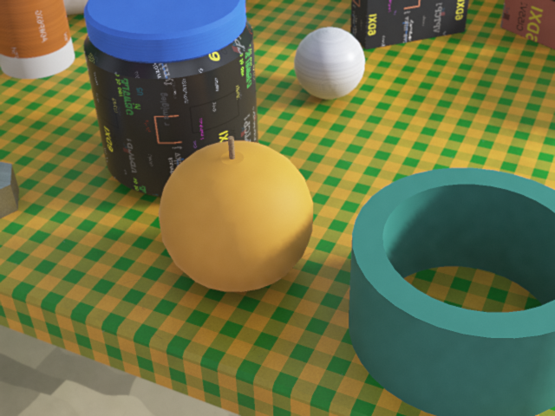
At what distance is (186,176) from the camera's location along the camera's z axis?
1.094ft

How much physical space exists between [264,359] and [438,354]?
0.078m

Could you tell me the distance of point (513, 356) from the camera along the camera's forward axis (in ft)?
0.914

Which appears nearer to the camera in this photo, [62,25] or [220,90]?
[220,90]

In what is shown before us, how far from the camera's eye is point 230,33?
0.375 meters

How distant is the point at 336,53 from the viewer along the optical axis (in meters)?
0.462

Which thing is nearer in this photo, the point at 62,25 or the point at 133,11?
the point at 133,11

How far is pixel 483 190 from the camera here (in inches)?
13.46

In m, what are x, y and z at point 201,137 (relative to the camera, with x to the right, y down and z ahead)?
(-0.037, -0.035, 0.390)

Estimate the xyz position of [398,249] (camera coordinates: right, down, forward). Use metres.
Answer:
(0.053, 0.018, 0.349)

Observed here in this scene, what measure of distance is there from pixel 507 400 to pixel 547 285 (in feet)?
0.226

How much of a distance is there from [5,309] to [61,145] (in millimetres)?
118

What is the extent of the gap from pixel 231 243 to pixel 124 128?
10.3 cm

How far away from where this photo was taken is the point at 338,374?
0.323 metres

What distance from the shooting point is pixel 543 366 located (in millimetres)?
286

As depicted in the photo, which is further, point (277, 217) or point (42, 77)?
point (42, 77)

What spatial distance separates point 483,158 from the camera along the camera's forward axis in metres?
0.439
